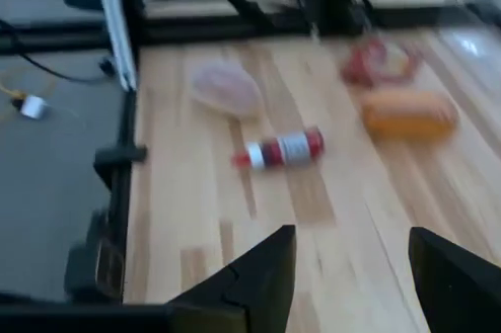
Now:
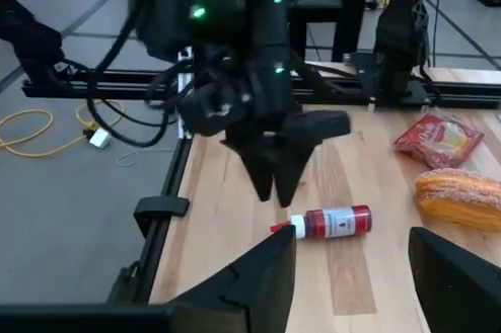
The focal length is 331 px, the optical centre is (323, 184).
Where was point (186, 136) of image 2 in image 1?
[131, 86]
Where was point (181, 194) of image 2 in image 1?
[137, 142]
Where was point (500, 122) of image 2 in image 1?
[439, 40]
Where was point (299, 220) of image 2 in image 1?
[256, 151]
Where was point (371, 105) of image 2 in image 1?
[314, 36]
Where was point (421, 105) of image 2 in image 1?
[362, 30]
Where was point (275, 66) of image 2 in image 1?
moved
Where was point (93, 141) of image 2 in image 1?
[26, 112]
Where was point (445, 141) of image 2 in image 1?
[388, 62]
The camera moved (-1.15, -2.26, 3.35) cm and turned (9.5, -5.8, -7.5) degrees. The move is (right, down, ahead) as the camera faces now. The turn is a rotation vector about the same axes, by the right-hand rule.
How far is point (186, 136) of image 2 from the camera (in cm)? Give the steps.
Same point in image 1: (131, 86)
Lens distortion: small
Corrected for the turn = (131, 86) rotated by (-9.5, 5.8, 7.5) degrees = (189, 127)
Disparity in y = 127 - 136 = -9 px, too small to triangulate
Depth by eye ≈ 51.9 cm
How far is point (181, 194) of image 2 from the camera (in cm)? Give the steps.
Same point in image 1: (137, 142)
Lens distortion: small
Corrected for the turn = (137, 142) rotated by (-9.5, 5.8, 7.5) degrees = (184, 177)
Disparity in y = 177 - 194 = -17 px
Pixels from centre = 177 - 184 = -7 px
Depth = (focal length * move down - pixels from centre * move ahead) / disparity = (331 * (-2.26) - (-7) * 3.35) / (-17) = (-748.06 - (-23.45)) / (-17) = -724.61 / (-17) = 42.6 cm
